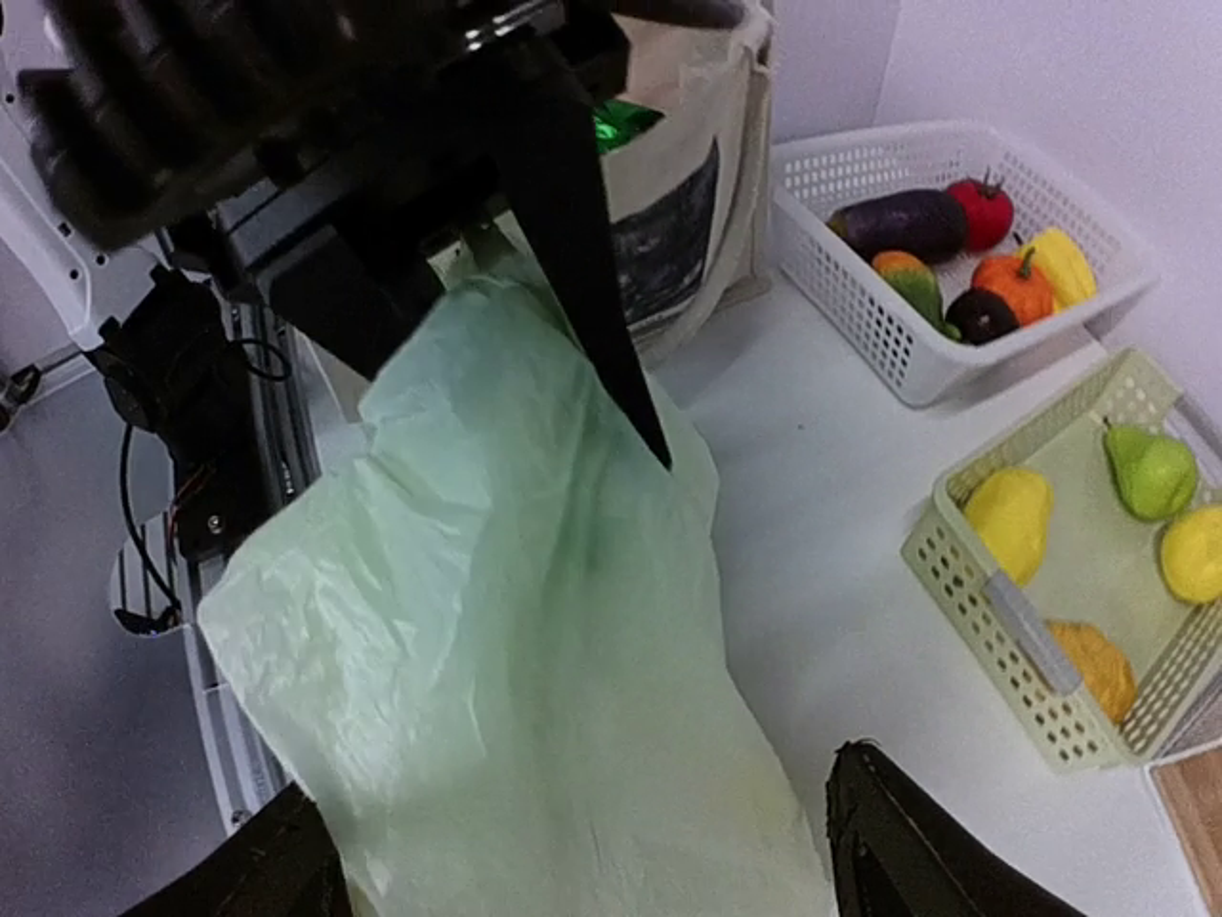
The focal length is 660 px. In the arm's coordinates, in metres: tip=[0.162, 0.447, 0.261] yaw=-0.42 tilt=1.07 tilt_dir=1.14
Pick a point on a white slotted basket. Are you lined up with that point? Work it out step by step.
White slotted basket: pixel (860, 316)
Where the gripper would land if lowered straight down: (593, 839)
Offset right in the picture ≈ 0.205 m
Offset up in the picture ≈ 0.337 m
Picture right, in the arm's axes = (cos(yaw), sin(yaw)) = (cos(-0.42), sin(-0.42)) = (0.913, -0.408)
Picture up, in the arm's axes = (-sin(yaw), cos(yaw)) = (0.408, 0.913)
Move = offset right * picture right + offset up * picture up = 0.205 * (0.913, -0.408) + 0.337 * (0.408, 0.913) = (0.325, 0.224) m
New position = tip + move = (0.162, 0.447) + (0.325, 0.224) = (0.487, 0.671) m
Distance to move = sqrt(0.325^2 + 0.224^2) = 0.395 m
Lined up (within 0.02 m)? 0.395 >= 0.02, so no
